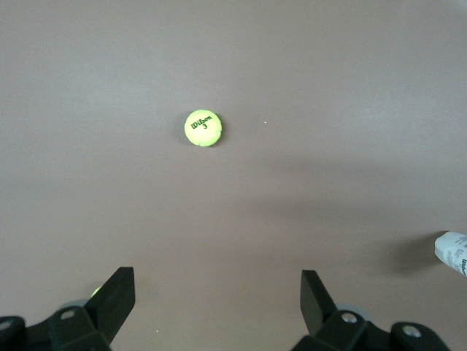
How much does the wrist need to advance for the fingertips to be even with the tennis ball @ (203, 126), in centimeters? 35.3 cm
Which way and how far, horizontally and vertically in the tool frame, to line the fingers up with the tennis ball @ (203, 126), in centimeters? 4.8 cm to the left / 12.5 cm up
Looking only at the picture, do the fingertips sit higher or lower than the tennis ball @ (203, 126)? lower
